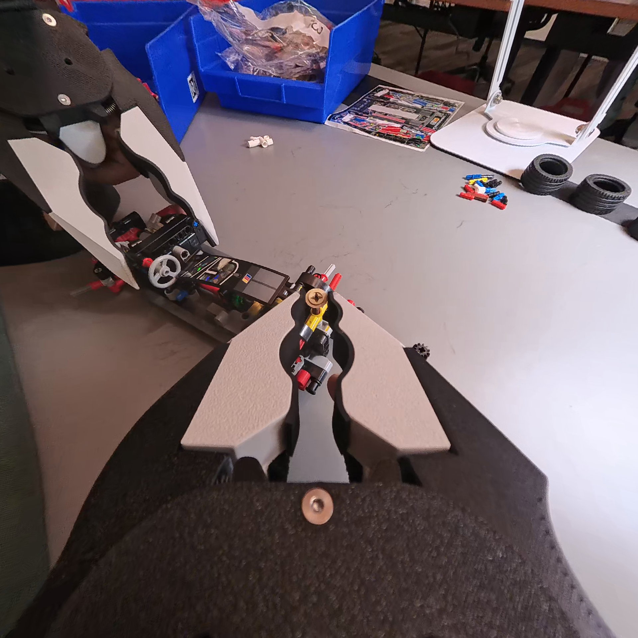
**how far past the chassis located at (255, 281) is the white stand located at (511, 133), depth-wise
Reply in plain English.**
I'd say 205 millimeters.

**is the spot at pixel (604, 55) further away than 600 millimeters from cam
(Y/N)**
Y

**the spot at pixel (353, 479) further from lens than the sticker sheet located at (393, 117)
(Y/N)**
N

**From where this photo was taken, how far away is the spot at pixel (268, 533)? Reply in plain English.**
Roughly 46 millimeters.

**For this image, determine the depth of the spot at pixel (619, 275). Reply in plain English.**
Somewhere near 242 millimeters.

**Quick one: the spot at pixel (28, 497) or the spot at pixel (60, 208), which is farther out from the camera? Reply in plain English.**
The spot at pixel (60, 208) sits farther back.

